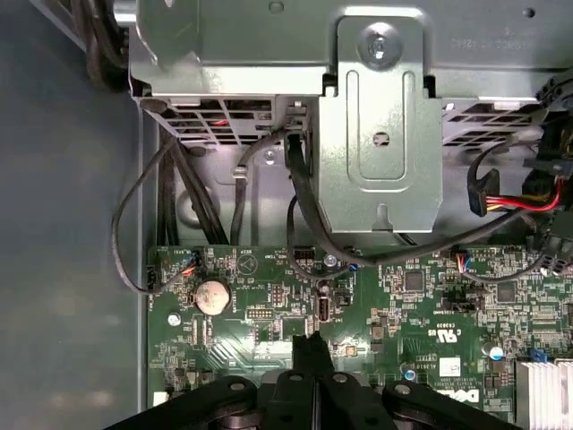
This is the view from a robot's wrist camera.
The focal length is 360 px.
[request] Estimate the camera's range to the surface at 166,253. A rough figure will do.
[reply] 0.21 m.
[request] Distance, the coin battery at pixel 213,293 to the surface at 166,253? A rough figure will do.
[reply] 0.04 m.
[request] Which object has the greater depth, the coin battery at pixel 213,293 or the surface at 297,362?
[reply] The coin battery at pixel 213,293.
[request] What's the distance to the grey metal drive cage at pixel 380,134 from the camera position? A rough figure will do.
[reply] 0.14 m.
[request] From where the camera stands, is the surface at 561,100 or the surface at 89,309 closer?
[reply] The surface at 561,100.
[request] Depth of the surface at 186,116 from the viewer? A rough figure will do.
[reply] 0.17 m.
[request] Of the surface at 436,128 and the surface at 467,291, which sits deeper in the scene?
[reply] The surface at 467,291.
